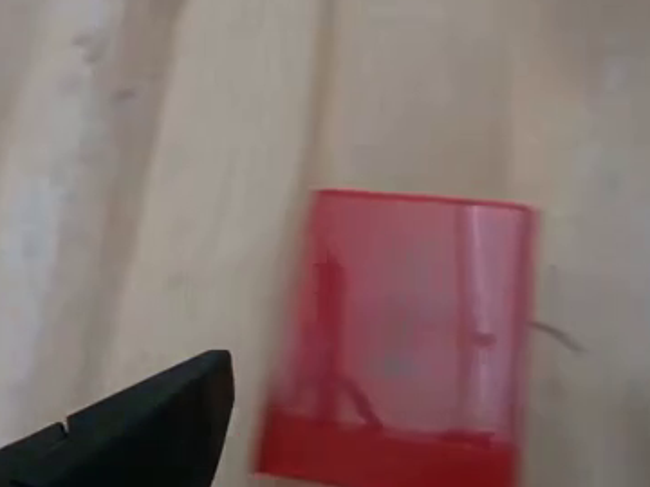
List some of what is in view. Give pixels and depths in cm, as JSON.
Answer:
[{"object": "red block", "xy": [399, 347], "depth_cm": 9.4}]

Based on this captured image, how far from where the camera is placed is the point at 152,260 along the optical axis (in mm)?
145

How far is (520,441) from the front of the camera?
0.11m

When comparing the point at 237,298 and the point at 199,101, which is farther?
the point at 199,101

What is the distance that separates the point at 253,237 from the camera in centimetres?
14.1

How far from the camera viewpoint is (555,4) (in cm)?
14.9

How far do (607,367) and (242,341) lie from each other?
0.08 meters

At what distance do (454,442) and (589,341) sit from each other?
0.148ft

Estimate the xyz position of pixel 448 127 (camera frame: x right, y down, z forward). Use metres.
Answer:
(0.030, -0.028, 0.141)

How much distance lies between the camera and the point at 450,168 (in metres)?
0.14

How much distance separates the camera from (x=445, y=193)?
0.13 meters

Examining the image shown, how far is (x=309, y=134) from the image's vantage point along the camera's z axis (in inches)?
5.89

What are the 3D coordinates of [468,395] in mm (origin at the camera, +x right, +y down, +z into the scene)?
(22, 24, 88)

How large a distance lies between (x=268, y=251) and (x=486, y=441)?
71 millimetres

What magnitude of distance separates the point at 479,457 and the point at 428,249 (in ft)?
0.12

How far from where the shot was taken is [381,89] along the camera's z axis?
0.493 feet

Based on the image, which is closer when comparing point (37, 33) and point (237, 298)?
point (237, 298)

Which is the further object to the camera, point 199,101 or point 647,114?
point 199,101
